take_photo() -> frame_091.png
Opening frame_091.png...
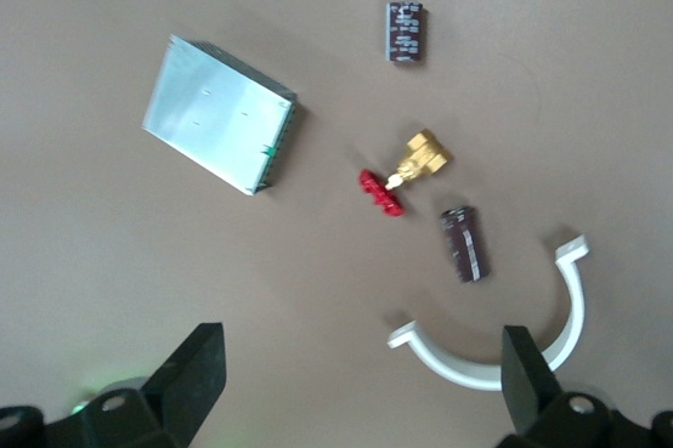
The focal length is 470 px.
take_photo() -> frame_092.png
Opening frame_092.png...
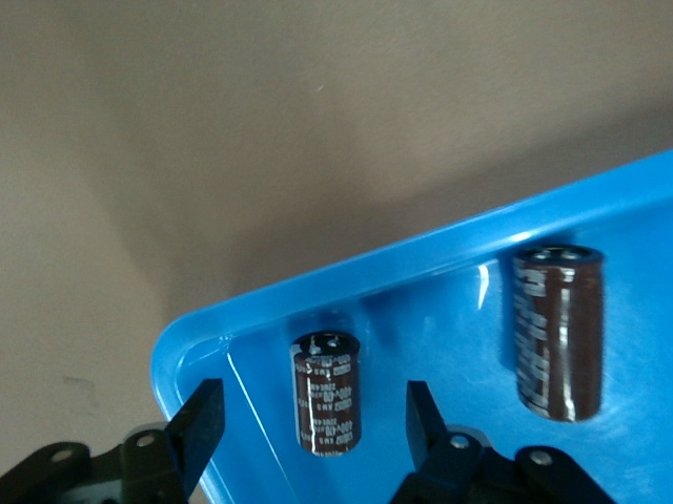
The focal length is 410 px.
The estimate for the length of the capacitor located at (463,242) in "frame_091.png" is 64 mm.
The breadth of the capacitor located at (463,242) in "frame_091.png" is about 28 mm.
